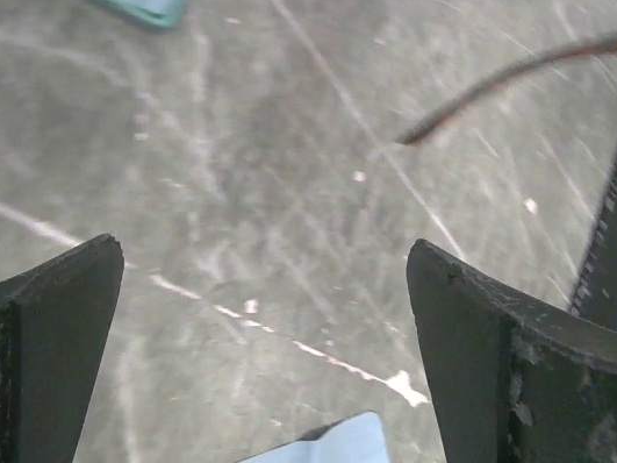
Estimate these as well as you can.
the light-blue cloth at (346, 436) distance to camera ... 32.9 cm.
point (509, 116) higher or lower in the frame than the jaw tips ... Higher.
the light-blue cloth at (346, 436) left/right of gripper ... Right.
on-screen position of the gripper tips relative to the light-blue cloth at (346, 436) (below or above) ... Above.
